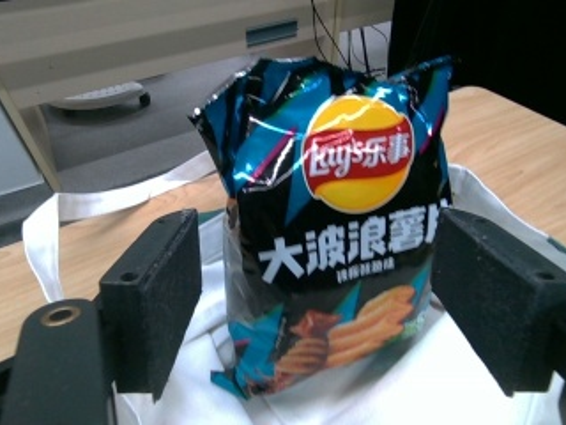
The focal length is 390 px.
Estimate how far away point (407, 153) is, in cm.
19.7
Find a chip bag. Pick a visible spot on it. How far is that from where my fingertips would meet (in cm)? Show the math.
Where the fingertips would meet: pixel (310, 238), depth ≈ 11.4 cm
Chip bag: pixel (322, 135), depth ≈ 18.5 cm
Forward = object depth − fingertip depth = 18.5 − 11.4 = 7.1 cm
Right of the fingertips ≈ 1.2 cm
Down from the fingertips ≈ -4.5 cm
Straight-line distance = √(forward² + right² + down²) = √(7.1² + 1.2² + (-4.5)²) = 8.5 cm
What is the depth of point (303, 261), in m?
0.191
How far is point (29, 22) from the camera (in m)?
1.059
